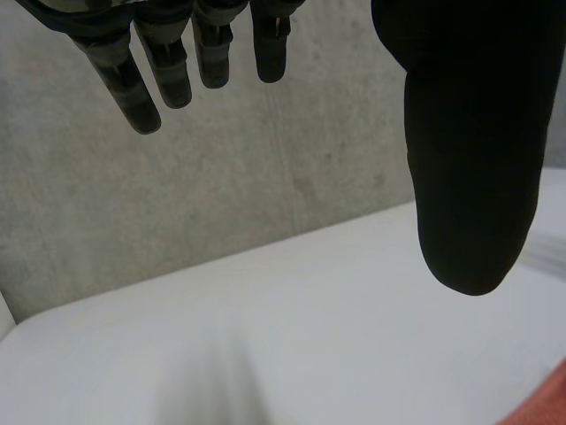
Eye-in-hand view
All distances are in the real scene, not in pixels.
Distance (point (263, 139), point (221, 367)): 45.1 centimeters.
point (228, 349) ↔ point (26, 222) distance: 46.6 centimeters.
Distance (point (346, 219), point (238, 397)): 51.4 centimeters.
